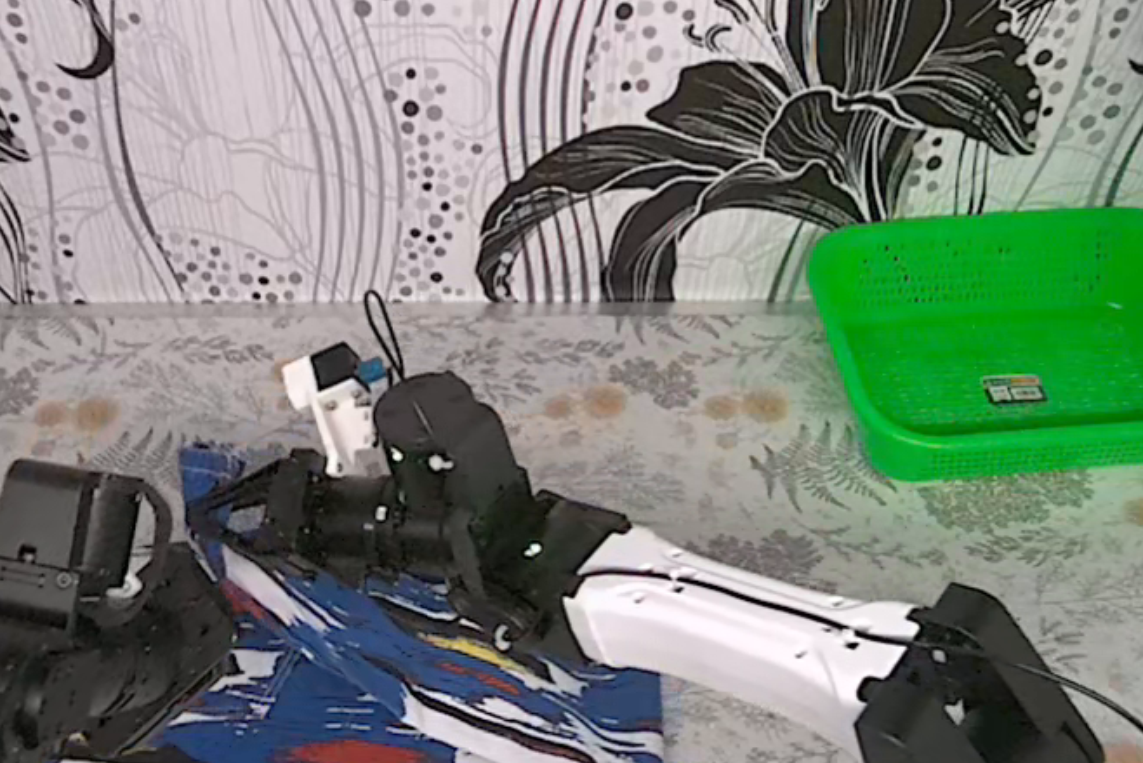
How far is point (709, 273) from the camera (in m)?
1.252
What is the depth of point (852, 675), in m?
0.556
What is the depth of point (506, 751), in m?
0.870
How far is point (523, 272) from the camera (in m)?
1.244
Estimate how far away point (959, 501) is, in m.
1.091
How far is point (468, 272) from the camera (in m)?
1.244
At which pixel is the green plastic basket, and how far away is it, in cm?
(954, 351), 119.4 cm
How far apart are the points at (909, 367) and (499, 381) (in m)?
0.383
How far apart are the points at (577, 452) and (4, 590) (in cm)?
64.0
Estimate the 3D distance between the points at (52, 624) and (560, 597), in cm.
25.2
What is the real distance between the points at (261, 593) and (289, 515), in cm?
10.4
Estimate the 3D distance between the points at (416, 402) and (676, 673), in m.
0.200
